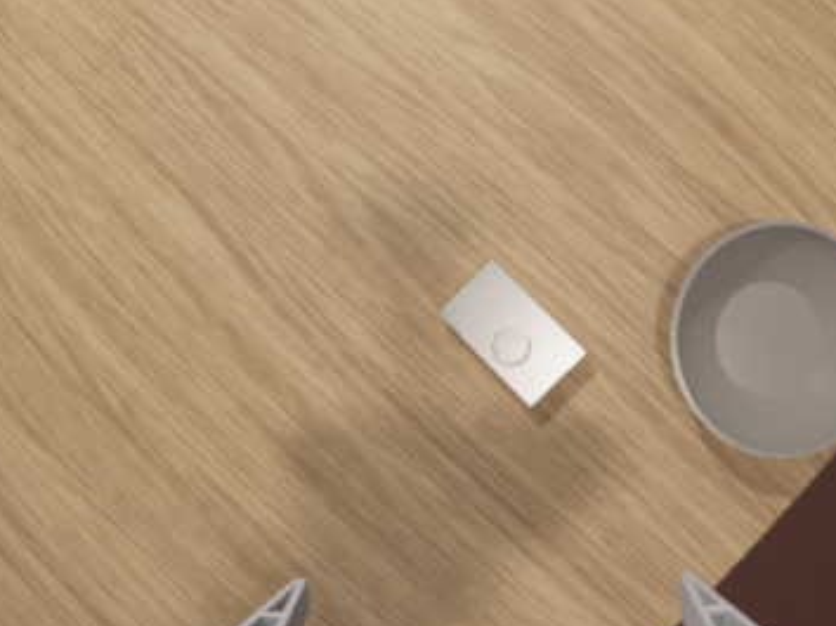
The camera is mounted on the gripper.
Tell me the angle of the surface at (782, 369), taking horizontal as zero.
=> 0 deg.
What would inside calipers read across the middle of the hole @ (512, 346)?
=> 0.019m.
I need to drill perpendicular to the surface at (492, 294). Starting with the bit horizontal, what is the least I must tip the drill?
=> 90 deg.
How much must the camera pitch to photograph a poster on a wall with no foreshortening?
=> 80 deg.
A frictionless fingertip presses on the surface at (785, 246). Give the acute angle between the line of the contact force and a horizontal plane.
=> 42 deg.
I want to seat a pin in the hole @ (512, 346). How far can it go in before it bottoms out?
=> 0.010m.
